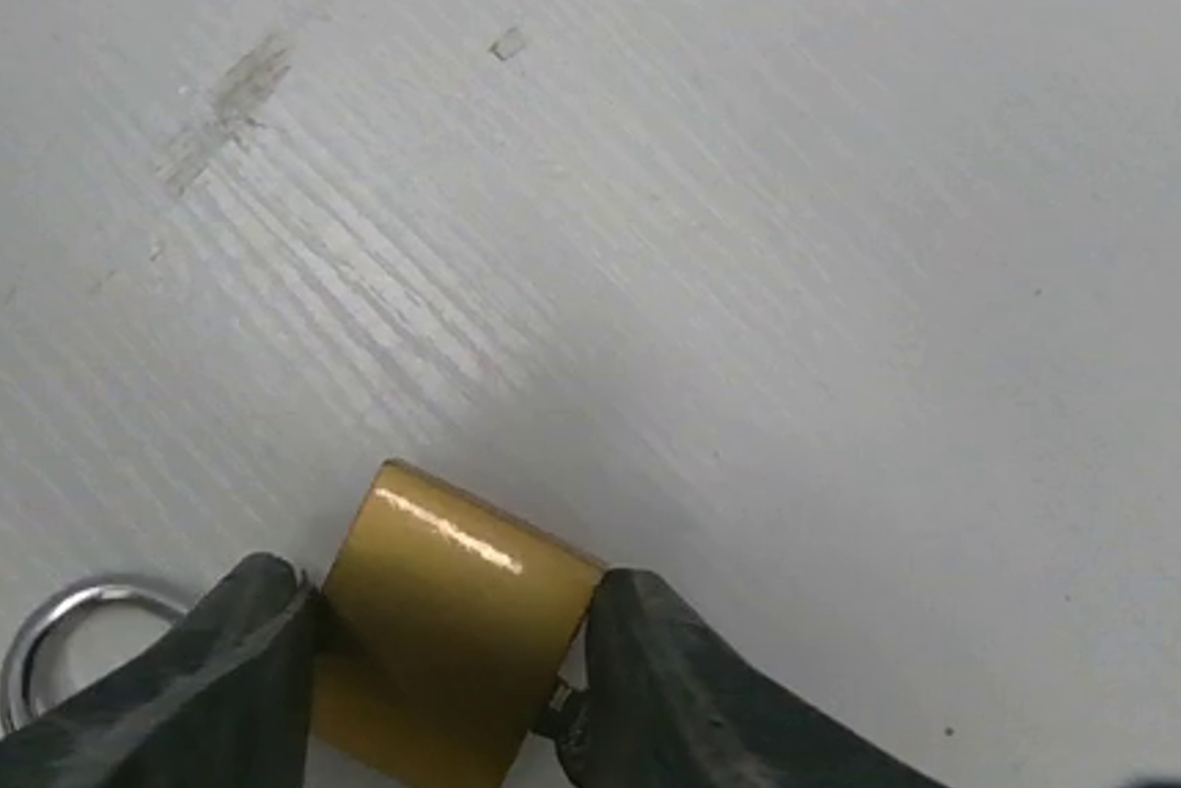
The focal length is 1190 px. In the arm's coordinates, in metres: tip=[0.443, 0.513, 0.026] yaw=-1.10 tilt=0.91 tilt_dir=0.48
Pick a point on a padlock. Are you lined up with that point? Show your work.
Padlock: at (449, 635)
Going straight down, the gripper lands at: (451, 584)
Offset right in the image ≈ 0.000 m
Offset up in the image ≈ -0.005 m
Image right, in the arm's axes = (cos(yaw), sin(yaw)) = (cos(-1.10), sin(-1.10)) = (0.454, -0.891)
Image up, in the arm's axes = (-sin(yaw), cos(yaw)) = (0.891, 0.454)
Move = offset right × image right + offset up × image up = 0.000 × (0.454, -0.891) + (-0.005) × (0.891, 0.454) = (-0.004, -0.002) m
Target = tip + move = (0.443, 0.513) + (-0.004, -0.002) = (0.439, 0.511) m
Length of the move = √((-0.004)² + (-0.002)²) = 0.004 m
Lined up (within 0.02 m)? 0.004 < 0.02, so yes
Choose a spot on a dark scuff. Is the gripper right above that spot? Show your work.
Dark scuff: at (226, 113)
Going straight down, the gripper lands at: (451, 584)
Offset right in the image ≈ -0.031 m
Offset up in the image ≈ 0.062 m
Image right, in the arm's axes = (cos(yaw), sin(yaw)) = (cos(-1.10), sin(-1.10)) = (0.454, -0.891)
Image up, in the arm's axes = (-sin(yaw), cos(yaw)) = (0.891, 0.454)
Move = offset right × image right + offset up × image up = -0.031 × (0.454, -0.891) + 0.062 × (0.891, 0.454) = (0.041, 0.056) m
Target = tip + move = (0.443, 0.513) + (0.041, 0.056) = (0.484, 0.569) m
Length of the move = √(0.041² + 0.056²) = 0.069 m
Lined up (within 0.02 m)? 0.069 ≥ 0.02, so no
